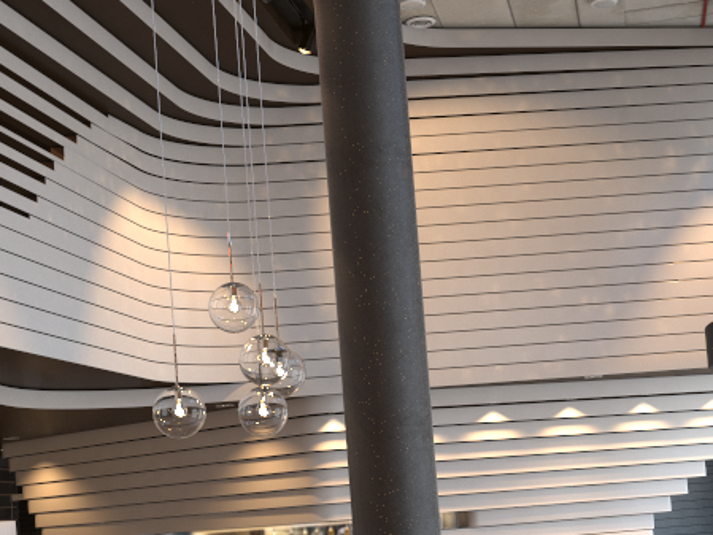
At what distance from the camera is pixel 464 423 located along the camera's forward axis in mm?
14375

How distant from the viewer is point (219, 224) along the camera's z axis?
1400 centimetres

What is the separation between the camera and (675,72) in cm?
1438

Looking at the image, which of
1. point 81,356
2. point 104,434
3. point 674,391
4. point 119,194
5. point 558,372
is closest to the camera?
point 81,356

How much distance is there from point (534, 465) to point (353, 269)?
9227 millimetres

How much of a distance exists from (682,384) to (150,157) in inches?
236

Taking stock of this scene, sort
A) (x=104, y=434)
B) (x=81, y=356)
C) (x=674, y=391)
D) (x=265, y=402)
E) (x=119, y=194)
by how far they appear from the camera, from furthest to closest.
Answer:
(x=104, y=434), (x=674, y=391), (x=119, y=194), (x=81, y=356), (x=265, y=402)

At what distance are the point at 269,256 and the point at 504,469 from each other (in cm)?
335

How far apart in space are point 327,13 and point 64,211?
580 cm

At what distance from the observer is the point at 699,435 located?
15.1 m

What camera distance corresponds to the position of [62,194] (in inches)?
452

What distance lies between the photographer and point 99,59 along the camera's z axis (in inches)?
469

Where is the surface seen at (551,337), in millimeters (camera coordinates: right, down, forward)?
(1949, 698, 13925)

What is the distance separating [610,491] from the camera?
1505 cm

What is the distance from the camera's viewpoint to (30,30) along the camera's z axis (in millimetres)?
10926

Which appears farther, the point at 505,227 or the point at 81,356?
the point at 505,227

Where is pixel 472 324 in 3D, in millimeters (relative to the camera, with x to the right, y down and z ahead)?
(1155, 572, 13932)

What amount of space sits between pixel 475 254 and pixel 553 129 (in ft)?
4.92

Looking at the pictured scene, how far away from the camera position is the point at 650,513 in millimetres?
15309

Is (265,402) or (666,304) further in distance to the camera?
(666,304)

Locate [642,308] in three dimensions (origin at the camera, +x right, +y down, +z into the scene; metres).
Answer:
(2.86, 0.41, 13.99)

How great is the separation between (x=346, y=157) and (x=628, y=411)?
31.1ft

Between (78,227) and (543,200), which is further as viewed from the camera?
(543,200)
